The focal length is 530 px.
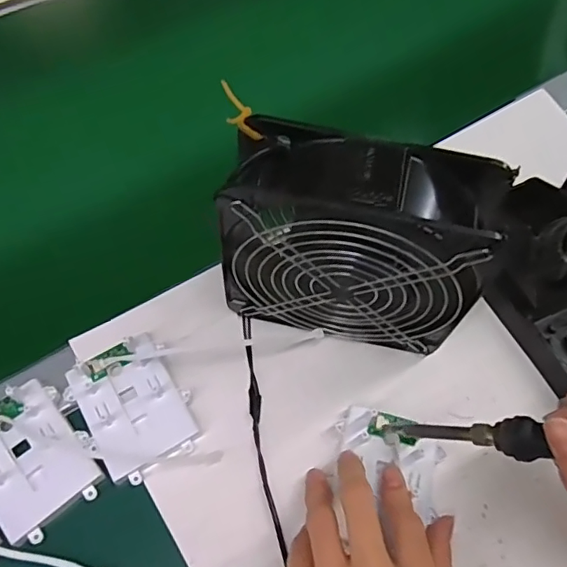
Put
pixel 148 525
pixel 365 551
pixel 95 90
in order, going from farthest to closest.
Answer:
pixel 95 90 > pixel 148 525 > pixel 365 551

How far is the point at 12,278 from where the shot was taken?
64.0 cm

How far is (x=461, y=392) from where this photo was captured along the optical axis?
1.212 feet

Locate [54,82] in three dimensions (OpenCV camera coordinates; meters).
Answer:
(-0.295, -0.258, 0.686)

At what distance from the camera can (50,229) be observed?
681mm

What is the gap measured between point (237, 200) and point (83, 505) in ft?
0.680

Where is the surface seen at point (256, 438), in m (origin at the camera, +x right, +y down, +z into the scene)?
(-0.017, 0.101, 0.345)

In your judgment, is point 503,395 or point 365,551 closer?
point 365,551

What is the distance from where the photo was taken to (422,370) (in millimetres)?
375

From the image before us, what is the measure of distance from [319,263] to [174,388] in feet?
0.438

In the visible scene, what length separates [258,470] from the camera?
0.337 m

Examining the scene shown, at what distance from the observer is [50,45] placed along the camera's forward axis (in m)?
0.677

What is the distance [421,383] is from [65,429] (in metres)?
0.237

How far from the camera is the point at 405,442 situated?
33.8 centimetres

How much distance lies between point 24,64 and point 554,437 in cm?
69.4

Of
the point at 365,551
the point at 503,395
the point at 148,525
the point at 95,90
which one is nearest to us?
the point at 365,551

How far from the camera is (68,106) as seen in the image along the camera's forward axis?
27.63 inches

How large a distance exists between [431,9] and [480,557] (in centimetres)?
95.5

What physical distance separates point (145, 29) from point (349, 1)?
0.434 meters

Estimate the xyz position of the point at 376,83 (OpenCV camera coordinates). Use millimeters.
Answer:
(190, -406, 1083)

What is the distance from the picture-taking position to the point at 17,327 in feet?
2.087

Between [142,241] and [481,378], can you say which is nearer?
[481,378]

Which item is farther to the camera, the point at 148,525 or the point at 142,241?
the point at 142,241
